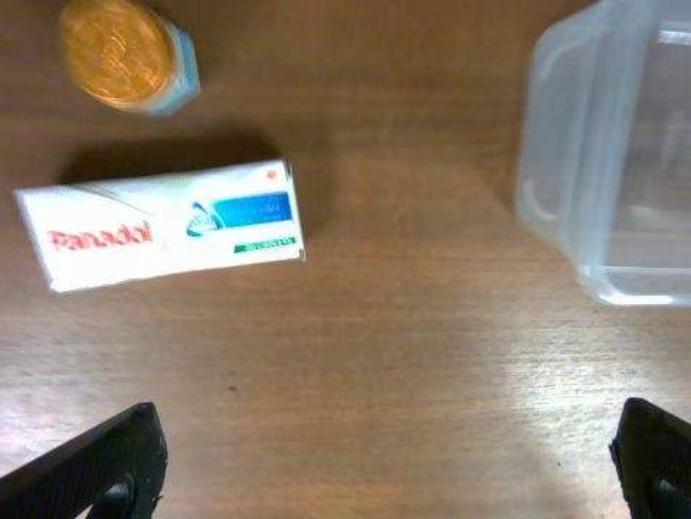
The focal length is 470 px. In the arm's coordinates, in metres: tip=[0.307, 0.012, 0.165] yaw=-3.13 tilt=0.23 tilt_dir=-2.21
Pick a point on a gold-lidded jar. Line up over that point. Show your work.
Gold-lidded jar: pixel (127, 54)
Where the gripper would land: (349, 234)
Error right in the image ~ -0.086 m
Error up in the image ~ 0.085 m
Image right, in the arm's axes = (cos(yaw), sin(yaw)) = (cos(-3.13), sin(-3.13)) = (-1.000, -0.012)
Image up, in the arm's axes = (-sin(yaw), cos(yaw)) = (0.012, -1.000)
Move = error right * image right + error up * image up = -0.086 * (-1.000, -0.012) + 0.085 * (0.012, -1.000) = (0.087, -0.084) m
Goal = tip + move = (0.307, 0.012) + (0.087, -0.084) = (0.394, -0.072) m
Distance to move = sqrt(0.087**2 + (-0.084)**2) = 0.121 m
Lined up before moving (within 0.02 m)? 0.121 >= 0.02, so no
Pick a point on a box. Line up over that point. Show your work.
Box: pixel (163, 228)
Where the gripper would land: (349, 234)
Error right in the image ~ -0.089 m
Error up in the image ~ 0.012 m
Image right, in the arm's axes = (cos(yaw), sin(yaw)) = (cos(-3.13), sin(-3.13)) = (-1.000, -0.012)
Image up, in the arm's axes = (-sin(yaw), cos(yaw)) = (0.012, -1.000)
Move = error right * image right + error up * image up = -0.089 * (-1.000, -0.012) + 0.012 * (0.012, -1.000) = (0.089, -0.011) m
Goal = tip + move = (0.307, 0.012) + (0.089, -0.011) = (0.396, 0.001) m
Distance to move = sqrt(0.089**2 + (-0.011)**2) = 0.090 m
Lined up before moving (within 0.02 m)? 0.090 >= 0.02, so no
